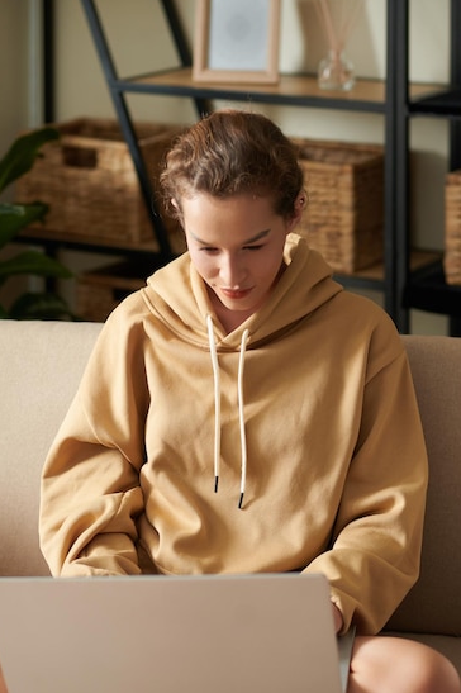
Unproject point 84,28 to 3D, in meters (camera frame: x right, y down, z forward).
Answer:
(-0.42, -0.90, 3.85)

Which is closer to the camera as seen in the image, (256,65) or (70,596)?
(70,596)

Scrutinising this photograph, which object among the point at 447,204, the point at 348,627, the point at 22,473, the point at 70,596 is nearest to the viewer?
the point at 70,596

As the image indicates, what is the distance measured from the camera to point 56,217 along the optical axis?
364 centimetres

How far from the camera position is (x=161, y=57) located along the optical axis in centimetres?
373

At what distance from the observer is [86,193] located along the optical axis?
356 cm

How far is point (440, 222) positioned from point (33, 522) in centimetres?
169

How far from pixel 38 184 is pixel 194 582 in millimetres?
2382

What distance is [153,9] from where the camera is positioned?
3710 millimetres

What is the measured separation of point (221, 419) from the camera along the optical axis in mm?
1856

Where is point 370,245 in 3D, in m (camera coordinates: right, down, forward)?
(0.34, -0.24, 3.25)

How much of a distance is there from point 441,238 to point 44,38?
4.34 feet

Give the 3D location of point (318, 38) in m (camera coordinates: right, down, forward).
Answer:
(0.22, -0.79, 3.46)

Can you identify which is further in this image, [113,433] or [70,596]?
[113,433]

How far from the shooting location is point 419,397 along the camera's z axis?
1929 mm

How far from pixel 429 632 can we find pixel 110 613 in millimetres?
658

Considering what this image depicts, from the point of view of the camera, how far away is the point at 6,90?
389cm

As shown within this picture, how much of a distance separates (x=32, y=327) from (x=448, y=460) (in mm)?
687

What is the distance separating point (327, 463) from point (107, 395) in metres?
0.33

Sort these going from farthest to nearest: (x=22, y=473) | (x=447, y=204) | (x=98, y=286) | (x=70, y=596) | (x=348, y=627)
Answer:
(x=98, y=286) > (x=447, y=204) > (x=22, y=473) > (x=348, y=627) > (x=70, y=596)

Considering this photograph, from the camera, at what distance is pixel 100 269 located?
3845 mm

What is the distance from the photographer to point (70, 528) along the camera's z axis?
182 cm
